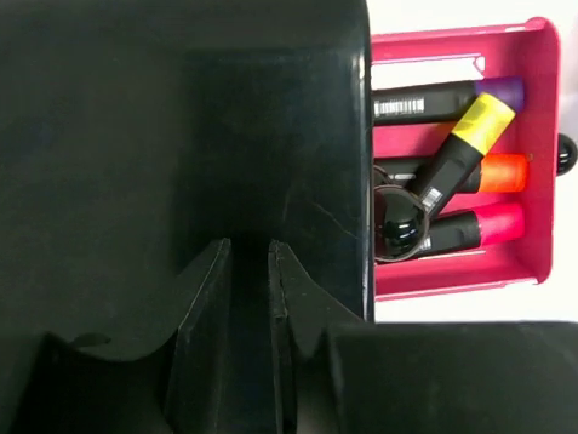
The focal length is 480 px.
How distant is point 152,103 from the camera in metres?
0.146

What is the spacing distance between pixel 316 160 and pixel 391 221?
0.051 meters

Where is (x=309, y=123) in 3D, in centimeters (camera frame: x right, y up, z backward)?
(0.6, 3.0, -15.0)

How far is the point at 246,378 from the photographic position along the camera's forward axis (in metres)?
0.165

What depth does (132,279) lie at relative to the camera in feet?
0.521

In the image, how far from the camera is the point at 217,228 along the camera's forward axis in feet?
0.508

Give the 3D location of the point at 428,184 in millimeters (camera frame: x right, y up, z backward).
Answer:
(90, 21, -310)

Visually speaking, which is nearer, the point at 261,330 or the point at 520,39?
the point at 261,330

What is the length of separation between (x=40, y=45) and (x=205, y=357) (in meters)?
0.110

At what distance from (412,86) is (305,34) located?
0.187m

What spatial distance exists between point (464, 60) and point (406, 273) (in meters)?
0.153

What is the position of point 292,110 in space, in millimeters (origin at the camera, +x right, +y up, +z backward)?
(1, 34, -149)

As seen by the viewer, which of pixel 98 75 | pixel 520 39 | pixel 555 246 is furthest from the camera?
pixel 555 246

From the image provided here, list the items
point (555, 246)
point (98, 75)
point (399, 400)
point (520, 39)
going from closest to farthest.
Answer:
point (399, 400) → point (98, 75) → point (520, 39) → point (555, 246)

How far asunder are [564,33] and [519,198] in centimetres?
11.7

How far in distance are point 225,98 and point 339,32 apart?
0.041 metres

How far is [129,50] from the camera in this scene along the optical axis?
0.143m

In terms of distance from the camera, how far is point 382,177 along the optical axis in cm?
31.3

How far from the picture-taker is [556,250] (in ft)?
1.199

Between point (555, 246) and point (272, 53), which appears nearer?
point (272, 53)

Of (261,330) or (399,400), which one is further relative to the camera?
(261,330)

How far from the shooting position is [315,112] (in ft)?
0.488

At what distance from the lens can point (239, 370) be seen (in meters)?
0.164
